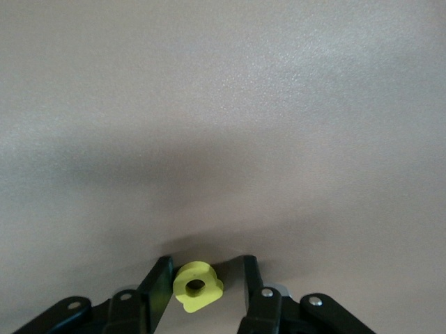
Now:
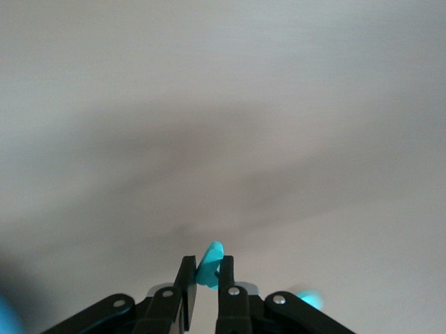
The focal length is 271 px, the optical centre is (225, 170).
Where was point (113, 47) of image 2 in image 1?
[37, 213]
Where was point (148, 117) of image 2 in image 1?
[76, 288]
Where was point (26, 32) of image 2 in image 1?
out of view
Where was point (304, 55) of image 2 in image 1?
[263, 227]
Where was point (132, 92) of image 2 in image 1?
[58, 260]
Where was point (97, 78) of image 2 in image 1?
[15, 245]
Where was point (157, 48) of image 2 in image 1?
[89, 216]
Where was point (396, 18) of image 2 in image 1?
[370, 192]
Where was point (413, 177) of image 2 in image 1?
out of view
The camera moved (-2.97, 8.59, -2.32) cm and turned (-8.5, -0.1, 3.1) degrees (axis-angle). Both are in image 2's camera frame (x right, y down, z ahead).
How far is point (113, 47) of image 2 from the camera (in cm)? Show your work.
Match in image 1: (37, 213)
Lens distortion: small
Corrected for the turn = (37, 213) rotated by (8.5, 0.1, -3.1) degrees = (42, 182)
Disparity in y = 182 - 47 = 135 px
Pixels from centre = 182 - 170 = 12 px
Depth = (focal length * move down - pixels from centre * move ahead) / disparity = (271 * 8.59 - 12 * (-2.32)) / 135 = (2327.89 - (-27.84)) / 135 = 2355.73 / 135 = 17.4 cm
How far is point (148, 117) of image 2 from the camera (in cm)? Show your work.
Match in image 1: (76, 288)
Lens distortion: small
Corrected for the turn = (76, 288) rotated by (8.5, 0.1, -3.1) degrees = (90, 250)
Disparity in y = 250 - 117 = 133 px
Pixels from centre = 250 - 170 = 80 px
Depth = (focal length * move down - pixels from centre * move ahead) / disparity = (271 * 8.59 - 80 * (-2.32)) / 133 = (2327.89 - (-185.6)) / 133 = 2513.49 / 133 = 18.9 cm
